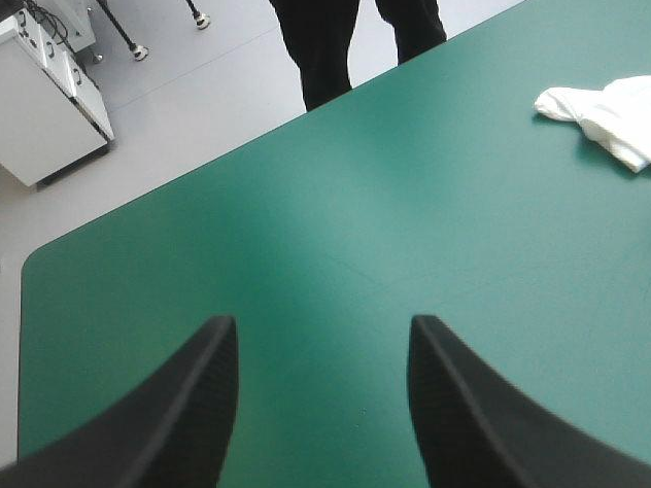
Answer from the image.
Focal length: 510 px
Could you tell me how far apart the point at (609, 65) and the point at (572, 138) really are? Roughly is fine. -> 12 cm
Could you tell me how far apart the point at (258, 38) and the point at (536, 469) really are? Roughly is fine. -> 243 cm
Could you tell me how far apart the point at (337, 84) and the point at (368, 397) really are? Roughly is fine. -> 108 cm
